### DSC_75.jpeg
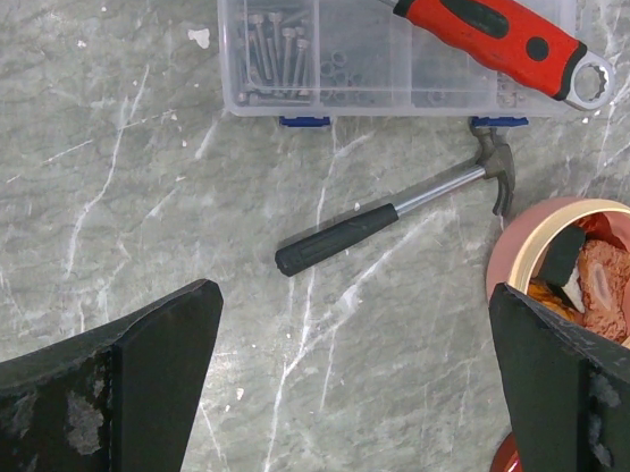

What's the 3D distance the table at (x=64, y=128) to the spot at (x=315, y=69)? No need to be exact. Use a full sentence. The distance separating the table at (x=64, y=128) and the spot at (x=315, y=69) is roughly 15cm.
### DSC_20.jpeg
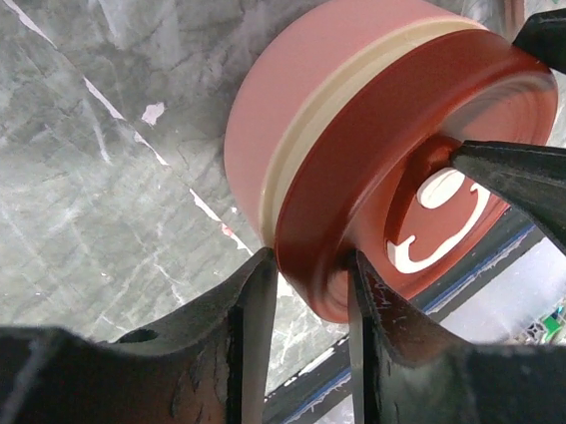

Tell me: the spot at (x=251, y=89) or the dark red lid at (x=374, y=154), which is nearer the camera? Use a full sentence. Looking at the spot at (x=251, y=89) and the dark red lid at (x=374, y=154), the camera sits closer to the dark red lid at (x=374, y=154).
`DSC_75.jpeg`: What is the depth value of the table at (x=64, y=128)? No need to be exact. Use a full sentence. The camera sees the table at (x=64, y=128) at a depth of 29cm.
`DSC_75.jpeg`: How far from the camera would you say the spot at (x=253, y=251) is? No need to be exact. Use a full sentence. The camera sees the spot at (x=253, y=251) at a depth of 32cm.
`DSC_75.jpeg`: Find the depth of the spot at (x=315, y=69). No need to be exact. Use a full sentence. The depth of the spot at (x=315, y=69) is 26cm.
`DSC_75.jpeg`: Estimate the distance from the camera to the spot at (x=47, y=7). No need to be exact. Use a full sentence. The estimated depth of the spot at (x=47, y=7) from the camera is 28cm.
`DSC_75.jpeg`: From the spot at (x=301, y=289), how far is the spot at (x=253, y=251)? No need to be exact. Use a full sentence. The straight-line distance between the spot at (x=301, y=289) and the spot at (x=253, y=251) is 4cm.
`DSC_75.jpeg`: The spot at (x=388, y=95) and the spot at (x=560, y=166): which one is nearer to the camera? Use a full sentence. In the comparison between the spot at (x=388, y=95) and the spot at (x=560, y=166), the closer to the camera is the spot at (x=388, y=95).
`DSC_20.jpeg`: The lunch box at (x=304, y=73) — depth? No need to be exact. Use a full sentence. Relative to the camera, the lunch box at (x=304, y=73) sits at a depth of 13cm.
